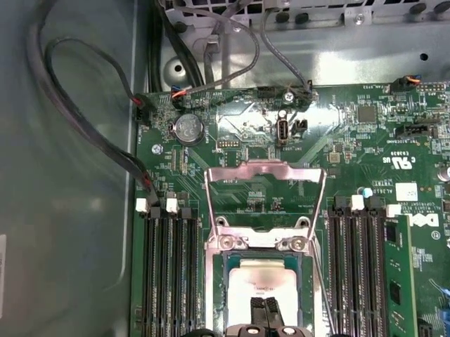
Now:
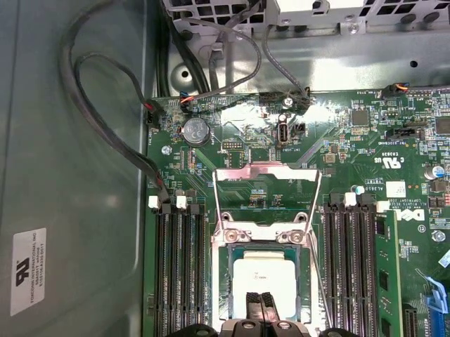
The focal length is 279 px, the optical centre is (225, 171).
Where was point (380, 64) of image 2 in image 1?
[387, 57]
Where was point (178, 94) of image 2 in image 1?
[170, 89]
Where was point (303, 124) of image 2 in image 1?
[305, 121]
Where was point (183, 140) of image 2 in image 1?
[175, 138]
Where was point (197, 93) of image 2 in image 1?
[190, 87]
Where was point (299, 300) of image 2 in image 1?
[300, 314]
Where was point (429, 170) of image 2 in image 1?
[444, 171]
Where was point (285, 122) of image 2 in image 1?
[285, 118]
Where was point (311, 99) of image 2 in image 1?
[313, 94]
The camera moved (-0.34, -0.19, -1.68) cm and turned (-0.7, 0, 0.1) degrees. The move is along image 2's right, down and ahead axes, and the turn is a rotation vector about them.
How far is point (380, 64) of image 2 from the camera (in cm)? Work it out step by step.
Same point in image 1: (387, 57)
Lens distortion: small
Corrected for the turn = (387, 57) rotated by (0.7, 0, -0.1) degrees = (388, 53)
Shift in y = 53 − 64 = -11 px
Pixels from centre = 53 − 171 = -118 px
Depth = (focal length × move down − pixels from centre × move ahead) / shift = (279 × (-0.19) − (-118) × (-1.68)) / (-11) = (-53.01 − 198.24) / (-11) = -251.25 / (-11) = 22.8 cm
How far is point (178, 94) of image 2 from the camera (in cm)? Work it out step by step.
Same point in image 1: (170, 89)
Lens distortion: small
Corrected for the turn = (170, 89) rotated by (0.7, 0, -0.1) degrees = (170, 85)
Shift in y = 85 − 94 = -9 px, too small to triangulate
Estimated depth ≈ 24.1 cm
